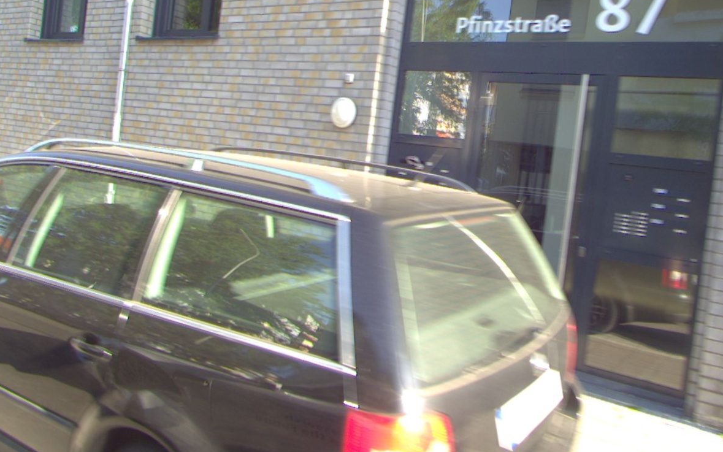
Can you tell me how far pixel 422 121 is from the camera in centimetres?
649

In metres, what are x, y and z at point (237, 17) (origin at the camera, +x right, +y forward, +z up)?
(-1.32, 6.57, 2.17)

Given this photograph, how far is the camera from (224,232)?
298 centimetres

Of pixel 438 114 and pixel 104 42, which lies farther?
pixel 104 42

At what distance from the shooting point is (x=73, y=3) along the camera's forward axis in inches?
374

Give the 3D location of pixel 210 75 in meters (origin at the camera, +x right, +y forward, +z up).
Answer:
(-1.67, 6.81, 1.61)

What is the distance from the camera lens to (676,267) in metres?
4.20

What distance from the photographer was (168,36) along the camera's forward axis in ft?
25.1

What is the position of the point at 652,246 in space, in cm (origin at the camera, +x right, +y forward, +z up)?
(217, 434, -15)

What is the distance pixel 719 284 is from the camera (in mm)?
3875

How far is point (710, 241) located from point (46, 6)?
30.3 feet

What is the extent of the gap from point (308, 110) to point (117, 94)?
301 cm

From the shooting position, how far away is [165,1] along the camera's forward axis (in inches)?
302

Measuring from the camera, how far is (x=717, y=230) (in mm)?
3967

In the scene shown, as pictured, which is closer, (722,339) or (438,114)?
(722,339)

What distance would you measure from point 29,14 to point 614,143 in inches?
331

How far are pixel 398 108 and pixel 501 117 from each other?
284 cm

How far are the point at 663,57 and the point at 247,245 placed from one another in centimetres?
328

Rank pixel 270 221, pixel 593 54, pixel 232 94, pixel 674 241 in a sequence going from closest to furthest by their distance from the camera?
1. pixel 270 221
2. pixel 674 241
3. pixel 593 54
4. pixel 232 94

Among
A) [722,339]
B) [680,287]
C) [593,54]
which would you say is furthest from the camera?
[680,287]

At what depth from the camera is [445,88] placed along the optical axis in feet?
22.3

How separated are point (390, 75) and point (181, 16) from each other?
3.68m

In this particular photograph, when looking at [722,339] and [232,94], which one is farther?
[232,94]
